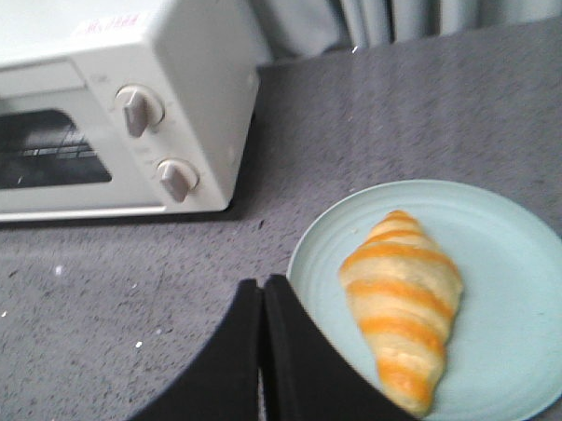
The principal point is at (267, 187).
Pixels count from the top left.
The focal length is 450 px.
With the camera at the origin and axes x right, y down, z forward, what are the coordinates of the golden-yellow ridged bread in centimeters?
(8.9, 6.4, 30.4)

